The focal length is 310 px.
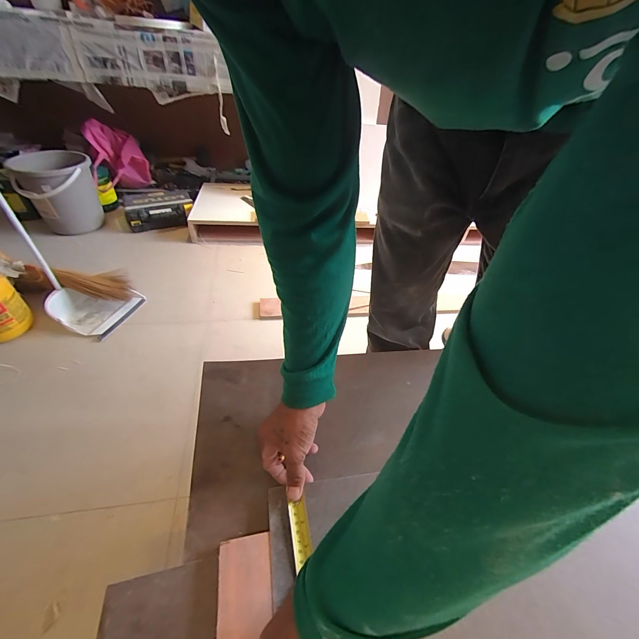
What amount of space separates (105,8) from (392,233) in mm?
1679

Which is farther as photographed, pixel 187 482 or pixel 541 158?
pixel 187 482

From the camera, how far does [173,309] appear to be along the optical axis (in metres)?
1.165

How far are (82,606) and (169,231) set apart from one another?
138.6 centimetres

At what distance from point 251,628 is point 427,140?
1.982 feet

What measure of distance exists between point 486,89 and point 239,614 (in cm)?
55.1

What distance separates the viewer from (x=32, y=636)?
24.61 inches

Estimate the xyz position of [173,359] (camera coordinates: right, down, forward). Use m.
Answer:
(-0.465, 0.127, 0.981)

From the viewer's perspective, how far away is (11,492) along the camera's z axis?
768 mm

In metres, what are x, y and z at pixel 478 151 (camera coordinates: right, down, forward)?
(0.196, -0.207, 0.379)

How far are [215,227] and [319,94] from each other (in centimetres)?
137.8

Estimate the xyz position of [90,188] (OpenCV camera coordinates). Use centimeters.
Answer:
(-103.0, -59.2, 138.8)

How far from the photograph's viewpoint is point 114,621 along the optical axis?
334mm

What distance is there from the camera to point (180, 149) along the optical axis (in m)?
1.839

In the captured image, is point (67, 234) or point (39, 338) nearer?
point (39, 338)

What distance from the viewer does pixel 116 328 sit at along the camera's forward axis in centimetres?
106.4

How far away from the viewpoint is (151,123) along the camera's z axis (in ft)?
5.554

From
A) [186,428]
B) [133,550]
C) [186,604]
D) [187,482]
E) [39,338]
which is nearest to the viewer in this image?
[186,604]

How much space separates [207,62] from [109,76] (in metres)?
0.392

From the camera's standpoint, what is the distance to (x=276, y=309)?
1.166m

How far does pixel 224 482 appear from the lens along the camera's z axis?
44.1cm

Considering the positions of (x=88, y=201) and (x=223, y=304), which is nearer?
(x=223, y=304)

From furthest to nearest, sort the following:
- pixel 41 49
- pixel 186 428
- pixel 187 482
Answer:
pixel 41 49
pixel 186 428
pixel 187 482
